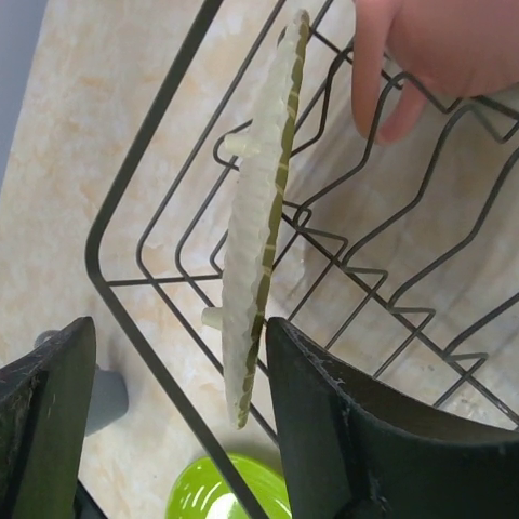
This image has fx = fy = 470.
Operator: Would taping a card over the right half of the image leave the pink cup at pixel (471, 45) mostly uncovered?
Robot: No.
Operator: If a crop mistakenly cut the part of the dish rack at pixel (383, 285) out of the photo, which half was kept, left or right?
Robot: Left.
